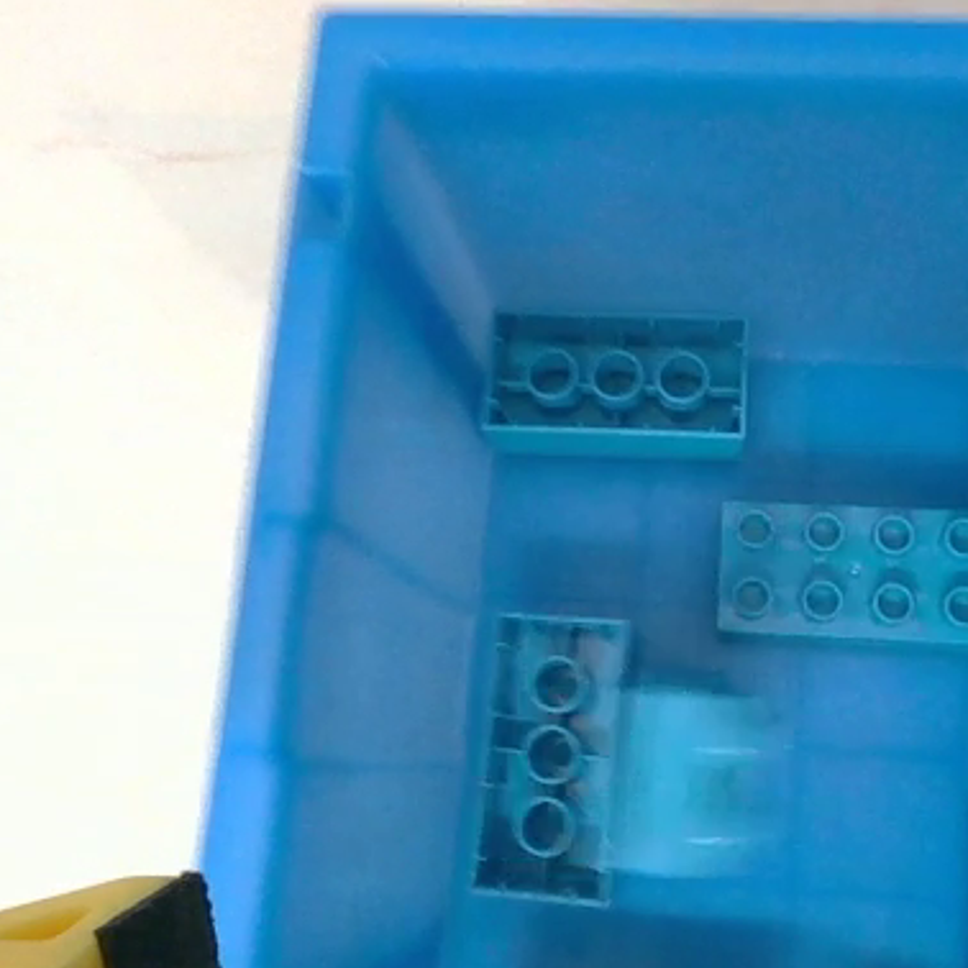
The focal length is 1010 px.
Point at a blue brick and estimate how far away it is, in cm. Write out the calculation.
Location: (559, 667)
Edge pixels: (539, 896), (562, 618)
Apparent size = √((562 - 539)² + (896 - 618)²) = 279 px
Physical size ≈ 6.4 cm
Distance = focal length · physical size / apparent size = 1010 · 6.4 / 279 = 23.2 cm
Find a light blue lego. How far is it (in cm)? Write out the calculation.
Location: (582, 385)
Edge pixels: (488, 384), (744, 389)
Apparent size = √((744 - 488)² + (389 - 384)²) = 256 px
Physical size ≈ 6.3 cm
Distance = focal length · physical size / apparent size = 1010 · 6.3 / 256 = 24.9 cm
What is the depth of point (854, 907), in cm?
24.0
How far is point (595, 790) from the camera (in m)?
0.233
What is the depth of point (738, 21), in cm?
16.3
